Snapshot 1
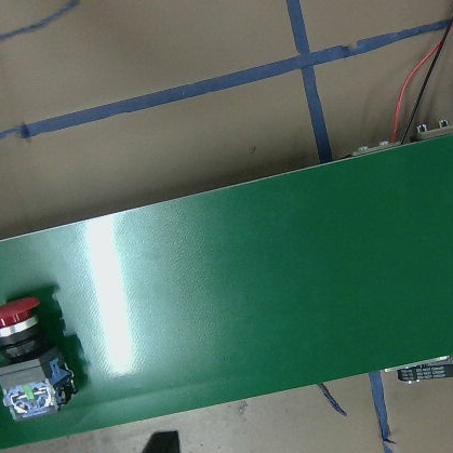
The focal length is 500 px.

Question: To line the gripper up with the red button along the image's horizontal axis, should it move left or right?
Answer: left

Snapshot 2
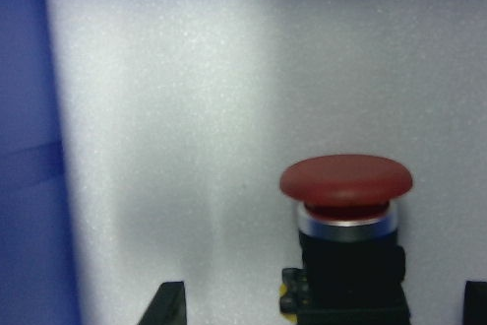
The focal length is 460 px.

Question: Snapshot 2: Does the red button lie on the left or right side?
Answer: right

